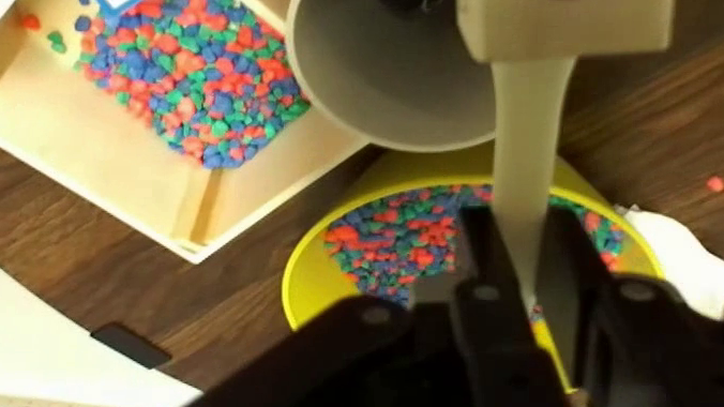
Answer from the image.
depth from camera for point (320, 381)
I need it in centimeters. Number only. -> 10.5
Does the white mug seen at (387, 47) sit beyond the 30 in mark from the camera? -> no
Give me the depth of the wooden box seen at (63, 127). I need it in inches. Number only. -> 13.4
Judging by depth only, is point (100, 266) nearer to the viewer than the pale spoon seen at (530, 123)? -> no
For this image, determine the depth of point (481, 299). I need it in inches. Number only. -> 5.0
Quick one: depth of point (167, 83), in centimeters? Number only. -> 35.1
